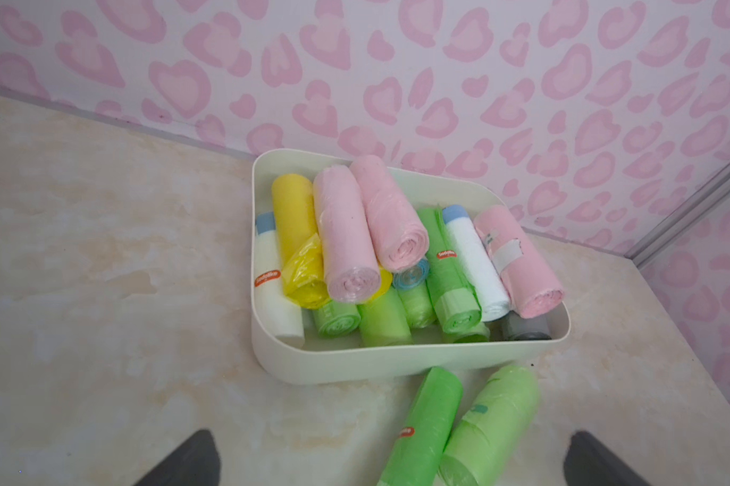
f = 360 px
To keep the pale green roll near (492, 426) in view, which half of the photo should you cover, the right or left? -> Left
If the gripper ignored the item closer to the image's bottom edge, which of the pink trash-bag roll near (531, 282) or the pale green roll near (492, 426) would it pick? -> The pink trash-bag roll
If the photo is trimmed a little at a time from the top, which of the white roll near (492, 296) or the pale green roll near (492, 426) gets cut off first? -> The white roll
